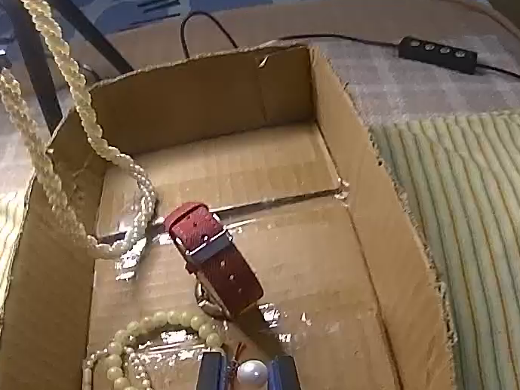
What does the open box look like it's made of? It looks like it's made of brown cardboard.
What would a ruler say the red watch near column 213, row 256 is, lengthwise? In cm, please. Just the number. 5.6
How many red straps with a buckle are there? Just one.
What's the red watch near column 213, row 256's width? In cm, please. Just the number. 2.3
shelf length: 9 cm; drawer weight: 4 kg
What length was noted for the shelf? 9 cm
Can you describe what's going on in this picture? An open box holds a red strap with a buckle and some beaded jewelry, with a white bead between two gripper tips at the bottom edge and striped and checked fabric around the box.
